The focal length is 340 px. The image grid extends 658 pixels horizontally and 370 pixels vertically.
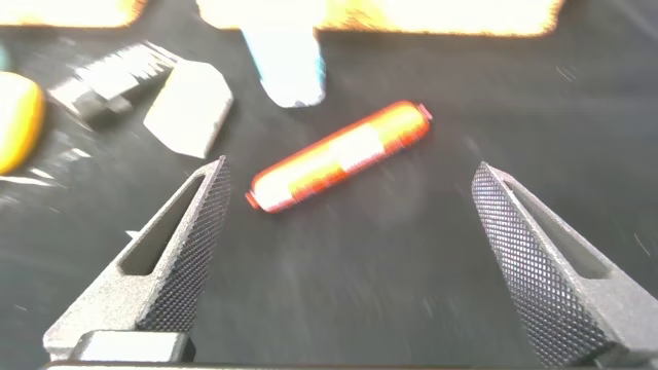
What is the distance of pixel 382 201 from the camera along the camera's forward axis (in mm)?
291

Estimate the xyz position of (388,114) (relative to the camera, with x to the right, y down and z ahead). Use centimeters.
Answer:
(5.6, -6.7, 30.4)

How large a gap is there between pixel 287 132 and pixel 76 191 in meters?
0.226

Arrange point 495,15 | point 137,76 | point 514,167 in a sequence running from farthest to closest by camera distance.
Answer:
1. point 137,76
2. point 495,15
3. point 514,167

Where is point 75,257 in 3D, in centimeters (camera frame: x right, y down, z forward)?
(-23.4, 6.4, 30.9)

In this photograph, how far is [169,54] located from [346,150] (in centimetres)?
27.0

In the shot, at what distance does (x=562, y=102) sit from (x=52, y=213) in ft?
1.661

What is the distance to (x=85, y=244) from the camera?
0.313m

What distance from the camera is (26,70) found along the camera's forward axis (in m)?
0.430

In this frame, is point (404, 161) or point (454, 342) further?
point (404, 161)

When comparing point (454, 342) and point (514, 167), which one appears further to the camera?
point (514, 167)

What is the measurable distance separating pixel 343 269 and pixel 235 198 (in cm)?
12.1

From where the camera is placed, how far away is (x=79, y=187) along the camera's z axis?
0.342m

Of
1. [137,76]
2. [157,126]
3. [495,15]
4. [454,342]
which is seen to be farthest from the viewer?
[137,76]

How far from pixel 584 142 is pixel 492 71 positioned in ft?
0.347

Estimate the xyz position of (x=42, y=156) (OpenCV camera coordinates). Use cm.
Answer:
(-31.4, -3.5, 36.5)

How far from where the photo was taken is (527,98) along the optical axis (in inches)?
12.37

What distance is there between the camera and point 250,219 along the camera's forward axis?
302 millimetres

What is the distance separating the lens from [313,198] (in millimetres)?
302

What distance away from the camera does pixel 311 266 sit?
0.277 metres

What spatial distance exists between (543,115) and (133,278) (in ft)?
1.131

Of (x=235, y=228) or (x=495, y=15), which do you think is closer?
(x=235, y=228)

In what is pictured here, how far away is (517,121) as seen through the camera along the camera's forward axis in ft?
1.003
